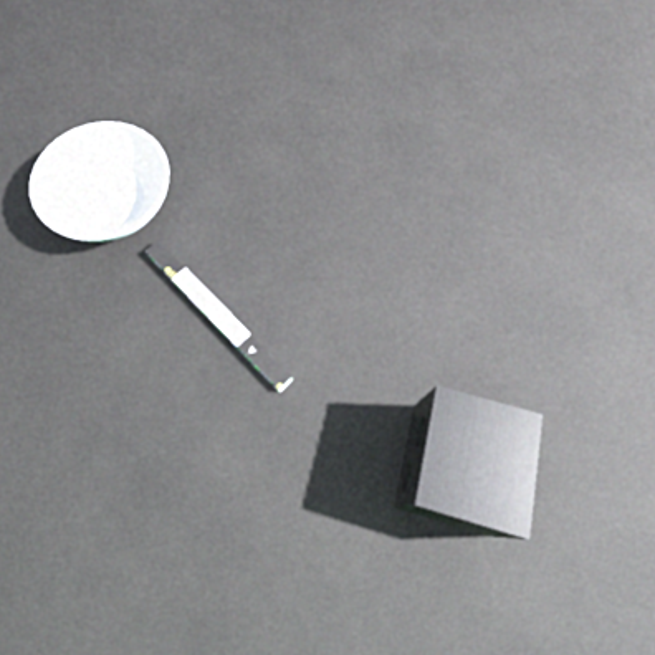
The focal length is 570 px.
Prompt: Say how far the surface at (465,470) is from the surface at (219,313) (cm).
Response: 20.7

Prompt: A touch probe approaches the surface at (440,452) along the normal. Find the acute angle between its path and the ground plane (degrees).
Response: 90

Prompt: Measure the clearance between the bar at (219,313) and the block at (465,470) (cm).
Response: 9.1

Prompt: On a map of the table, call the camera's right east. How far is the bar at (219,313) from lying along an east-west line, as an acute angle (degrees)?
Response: 44

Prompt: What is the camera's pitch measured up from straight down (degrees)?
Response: 19

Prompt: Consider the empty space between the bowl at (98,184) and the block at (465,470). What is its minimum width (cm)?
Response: 24.6

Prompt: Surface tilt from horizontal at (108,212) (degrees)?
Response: 0

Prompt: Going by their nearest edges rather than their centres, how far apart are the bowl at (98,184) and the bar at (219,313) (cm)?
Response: 1.7

